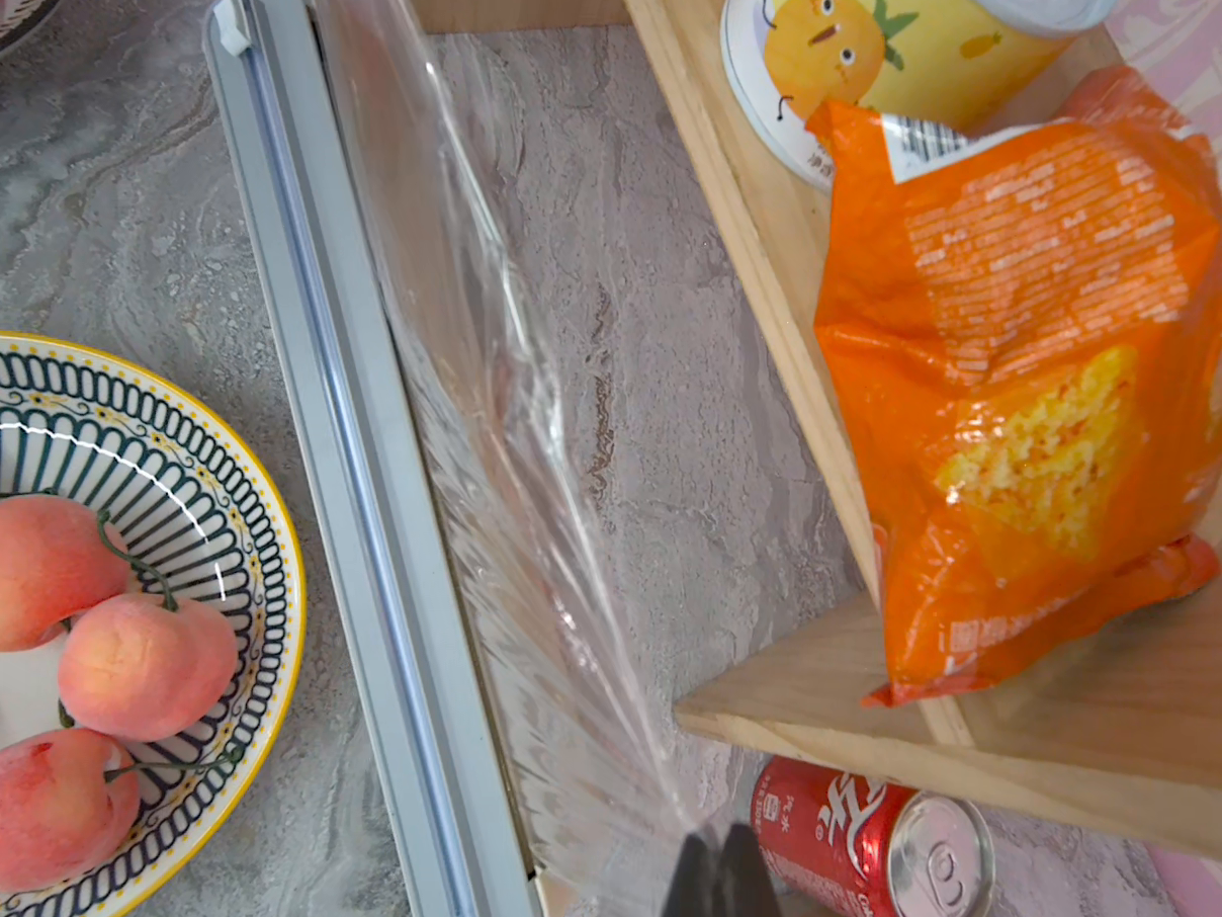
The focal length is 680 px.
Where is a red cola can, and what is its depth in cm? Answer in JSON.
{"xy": [888, 851], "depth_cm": 26.6}
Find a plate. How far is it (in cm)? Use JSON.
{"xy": [46, 433], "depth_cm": 26.8}
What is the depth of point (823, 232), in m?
0.187
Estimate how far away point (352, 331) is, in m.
0.266
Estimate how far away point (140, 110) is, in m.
0.315
